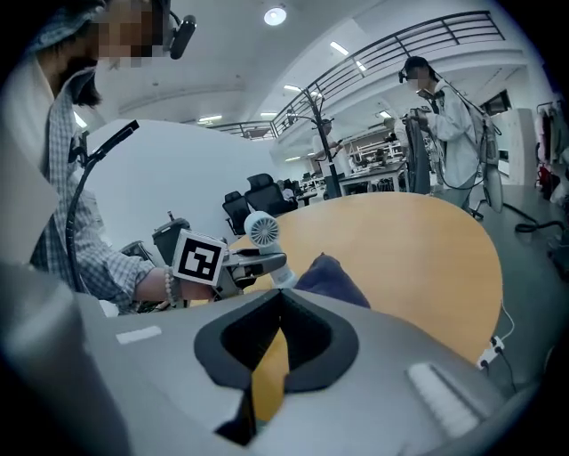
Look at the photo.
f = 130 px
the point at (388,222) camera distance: 35.6cm.
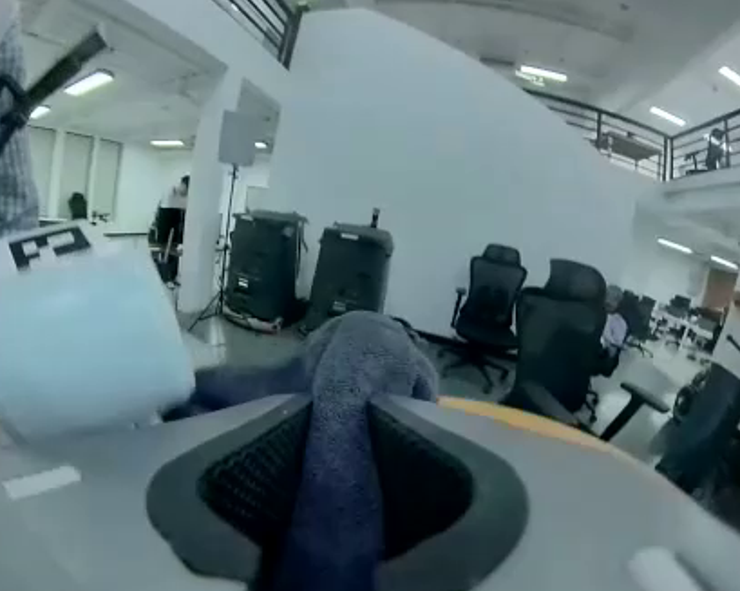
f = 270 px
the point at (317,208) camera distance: 249.0cm.
